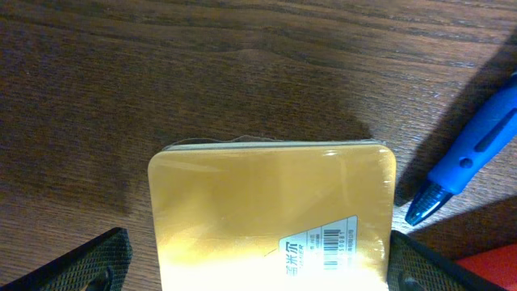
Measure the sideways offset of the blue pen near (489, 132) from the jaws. Right 74 millimetres
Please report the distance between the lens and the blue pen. 82 millimetres
